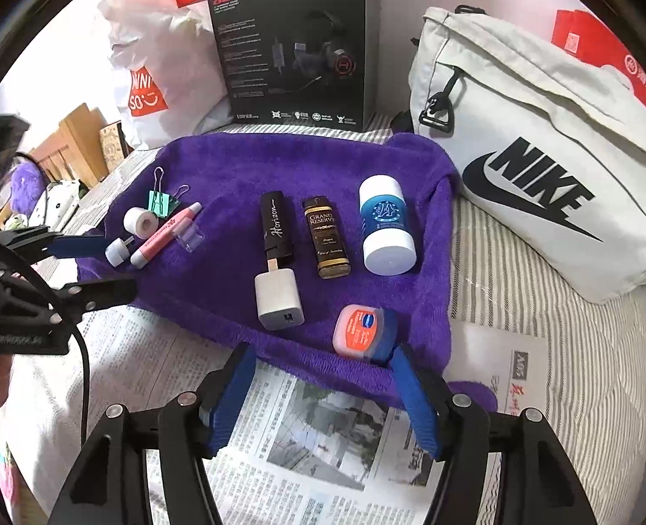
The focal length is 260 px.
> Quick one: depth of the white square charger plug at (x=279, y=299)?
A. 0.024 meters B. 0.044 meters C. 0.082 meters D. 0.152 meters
D
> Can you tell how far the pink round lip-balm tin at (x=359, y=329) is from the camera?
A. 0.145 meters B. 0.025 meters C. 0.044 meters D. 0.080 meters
A
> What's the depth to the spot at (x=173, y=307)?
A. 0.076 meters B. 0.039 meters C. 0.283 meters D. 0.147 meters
D
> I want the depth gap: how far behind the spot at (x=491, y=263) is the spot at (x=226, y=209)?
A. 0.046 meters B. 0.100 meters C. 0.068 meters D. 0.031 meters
A
